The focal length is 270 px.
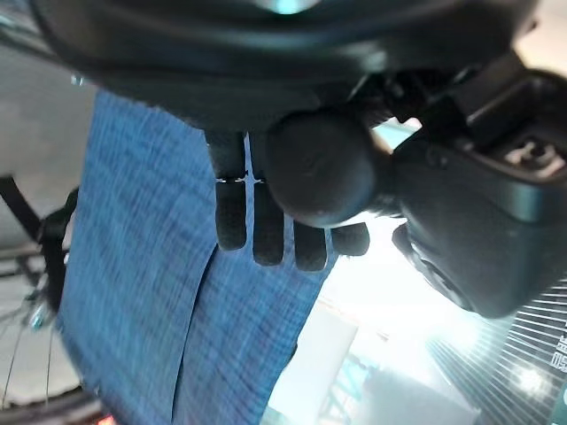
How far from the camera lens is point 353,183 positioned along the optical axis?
0.222ft

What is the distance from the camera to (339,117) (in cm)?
6.8

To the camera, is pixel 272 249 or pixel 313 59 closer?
pixel 313 59

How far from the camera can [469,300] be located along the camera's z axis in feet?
0.233

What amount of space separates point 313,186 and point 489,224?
0.041m

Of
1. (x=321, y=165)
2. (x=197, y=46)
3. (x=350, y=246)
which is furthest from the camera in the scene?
(x=350, y=246)

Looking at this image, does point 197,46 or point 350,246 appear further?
point 350,246

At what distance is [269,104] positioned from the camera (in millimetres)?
68

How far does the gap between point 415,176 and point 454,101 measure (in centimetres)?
1.7

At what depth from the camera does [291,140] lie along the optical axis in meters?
0.075

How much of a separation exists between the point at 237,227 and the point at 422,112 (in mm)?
102

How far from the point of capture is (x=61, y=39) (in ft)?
0.143

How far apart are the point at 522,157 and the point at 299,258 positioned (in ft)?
0.345

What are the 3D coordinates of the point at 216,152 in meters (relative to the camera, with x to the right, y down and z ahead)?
(-0.036, -0.031, 0.121)

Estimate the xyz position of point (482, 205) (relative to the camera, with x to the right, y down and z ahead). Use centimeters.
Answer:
(3.8, -0.3, 5.4)

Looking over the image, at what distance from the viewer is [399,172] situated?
6.9cm

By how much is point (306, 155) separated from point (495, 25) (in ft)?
0.144

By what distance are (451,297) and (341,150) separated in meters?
0.056

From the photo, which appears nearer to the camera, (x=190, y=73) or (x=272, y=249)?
(x=190, y=73)

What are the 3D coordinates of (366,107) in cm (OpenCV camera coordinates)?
(1.8, -2.9, 6.9)

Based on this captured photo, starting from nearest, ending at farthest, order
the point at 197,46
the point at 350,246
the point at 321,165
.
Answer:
the point at 197,46 → the point at 321,165 → the point at 350,246

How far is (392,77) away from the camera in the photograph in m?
0.064

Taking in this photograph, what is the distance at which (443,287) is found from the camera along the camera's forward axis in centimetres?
7.9
